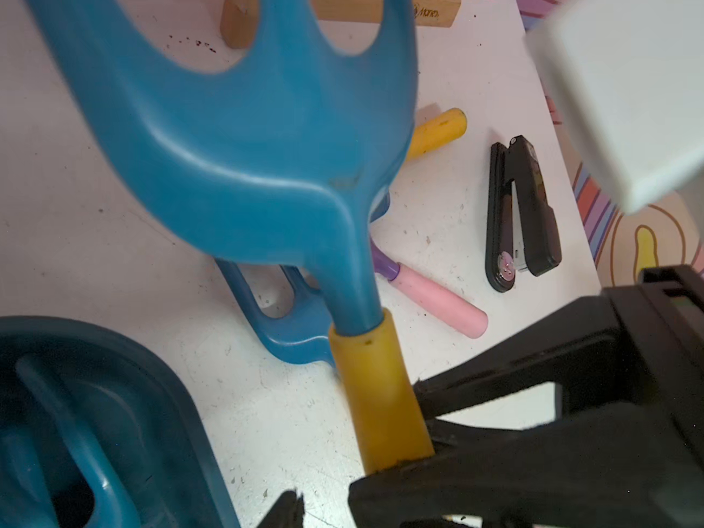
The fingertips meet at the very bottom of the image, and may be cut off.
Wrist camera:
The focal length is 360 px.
Estimate the distance from the camera to the pink handle at <429, 294>. No need to be exact. Reply in plain English.
Somewhere near 29 cm.

lateral offset of the pink handle at <429, 294> from the gripper fingers? No need to be exact. Reply in plain English.
3 cm to the right, approximately.

